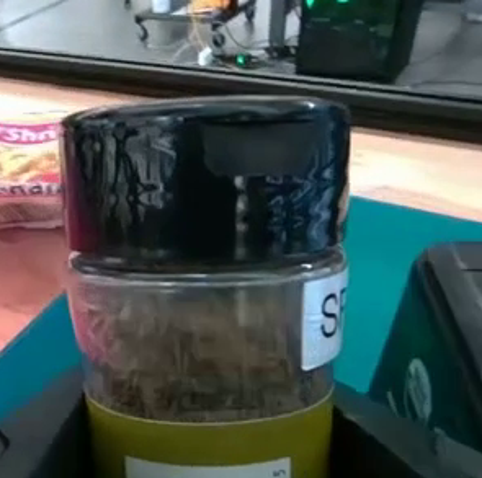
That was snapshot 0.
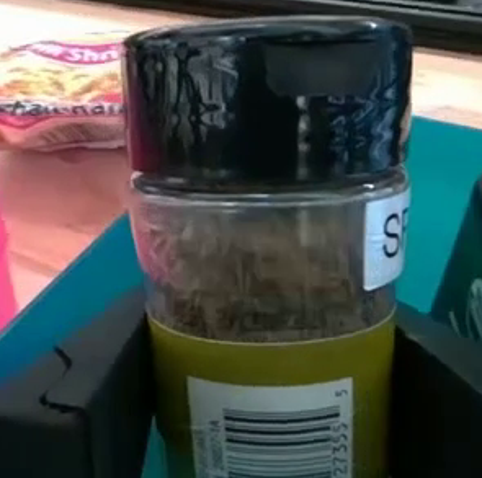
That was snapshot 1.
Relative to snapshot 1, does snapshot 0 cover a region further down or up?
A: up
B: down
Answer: A
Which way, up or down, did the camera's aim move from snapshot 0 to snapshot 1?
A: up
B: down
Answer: B
